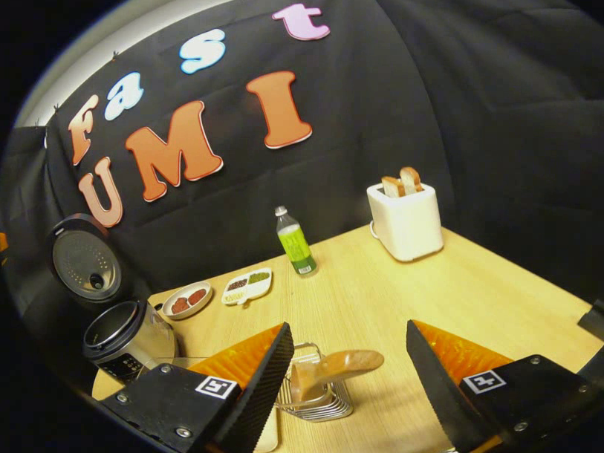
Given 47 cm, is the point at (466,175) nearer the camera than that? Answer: No.
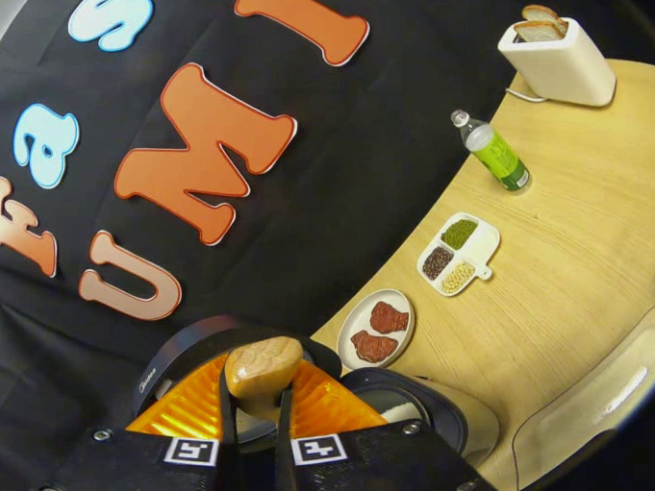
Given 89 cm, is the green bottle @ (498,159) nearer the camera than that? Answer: Yes.
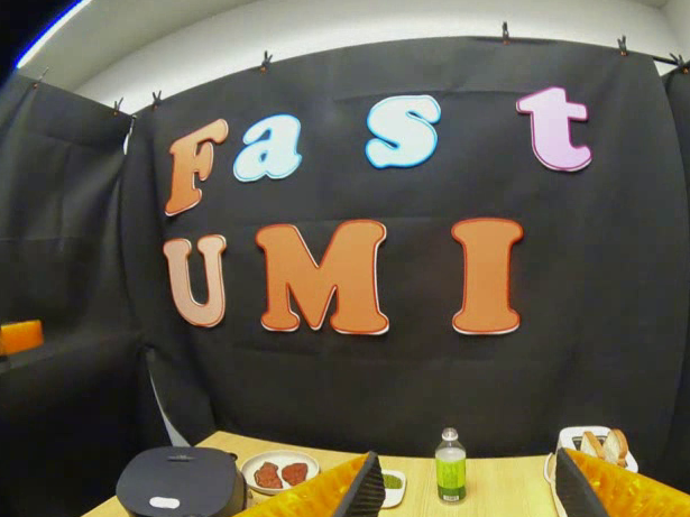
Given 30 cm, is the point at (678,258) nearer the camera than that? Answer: No.
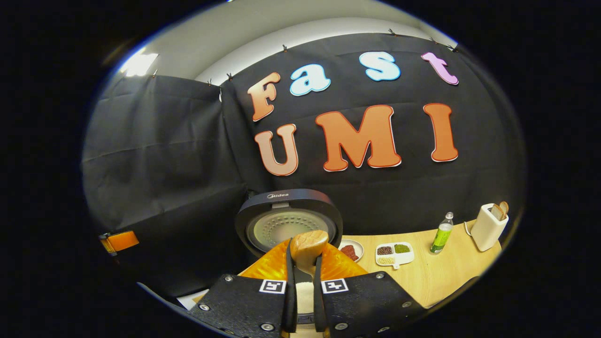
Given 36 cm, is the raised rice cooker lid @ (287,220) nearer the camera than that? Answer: Yes.
